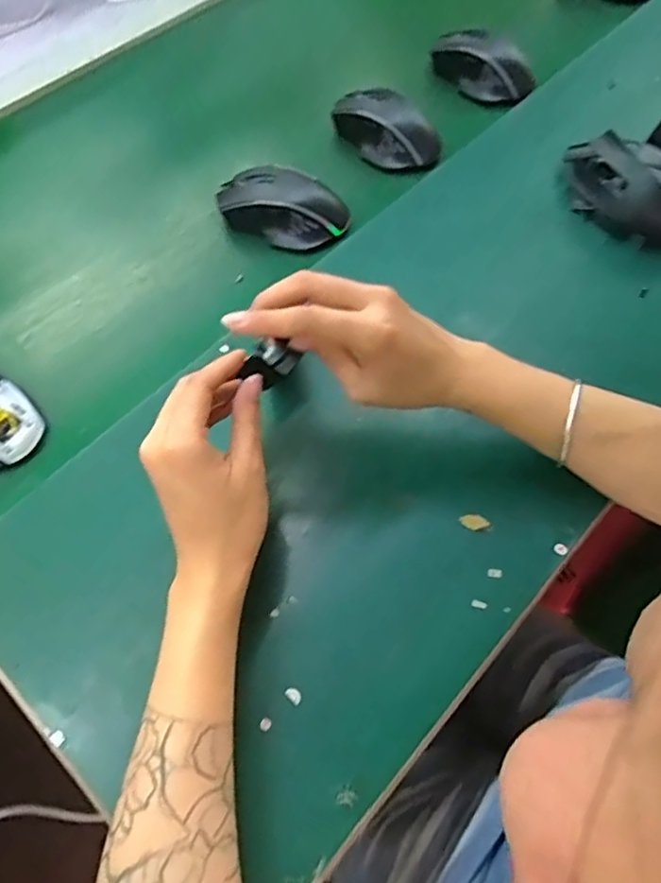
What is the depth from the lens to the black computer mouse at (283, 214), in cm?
53.9
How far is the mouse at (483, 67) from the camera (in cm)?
64.8
